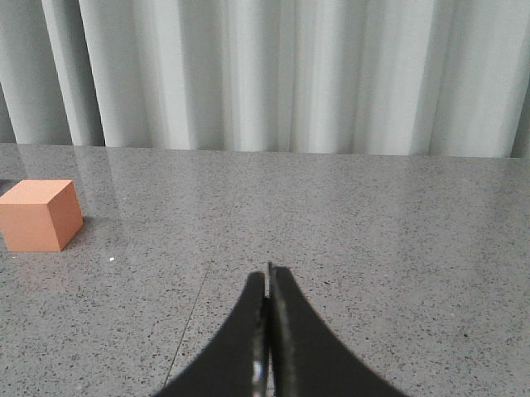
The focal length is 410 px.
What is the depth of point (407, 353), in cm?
32.9
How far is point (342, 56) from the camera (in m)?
0.653
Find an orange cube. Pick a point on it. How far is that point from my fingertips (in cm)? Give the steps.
Where the fingertips would meet: pixel (272, 300), depth ≈ 11.7 cm
Orange cube: pixel (38, 214), depth ≈ 43.8 cm
Ahead = object depth − fingertip depth = 43.8 − 11.7 = 32.1 cm
Right of the fingertips ≈ -24.1 cm
Down from the fingertips ≈ -0.5 cm
Distance = √(ahead² + right² + down²) = √(32.1² + (-24.1)² + (-0.5)²) = 40.1 cm
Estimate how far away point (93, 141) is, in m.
0.783
